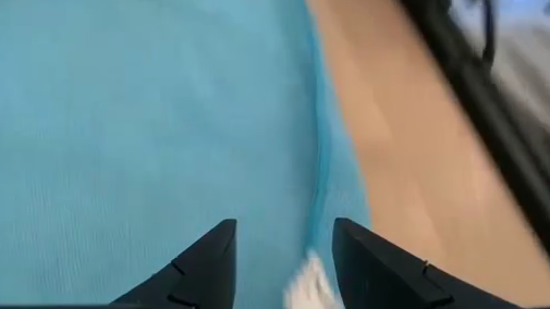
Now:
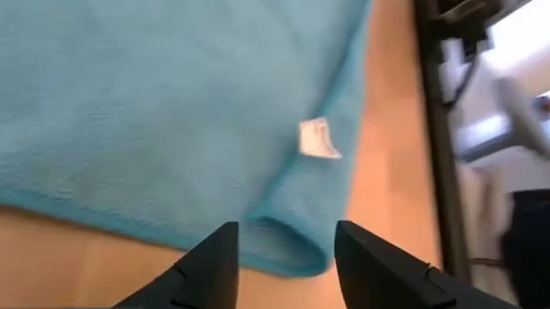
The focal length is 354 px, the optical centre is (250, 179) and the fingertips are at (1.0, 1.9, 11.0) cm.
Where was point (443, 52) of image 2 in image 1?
out of view
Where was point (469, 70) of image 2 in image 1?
[487, 3]
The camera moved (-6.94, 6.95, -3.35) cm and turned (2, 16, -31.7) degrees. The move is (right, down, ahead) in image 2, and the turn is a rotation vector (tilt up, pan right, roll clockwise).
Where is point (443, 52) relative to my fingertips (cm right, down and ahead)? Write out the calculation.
Same point in image 1: out of view, so can't triangulate
Depth: about 29.2 cm
Right of the camera: about 16.1 cm
Down from the camera: about -10.6 cm
From the fingertips = (right, down, depth) - fingertips = (16.1, -10.6, 29.2) - (1.0, 1.9, 11.0) = (15.1, -12.5, 18.2) cm
Would the fingertips close on that exact spot? no
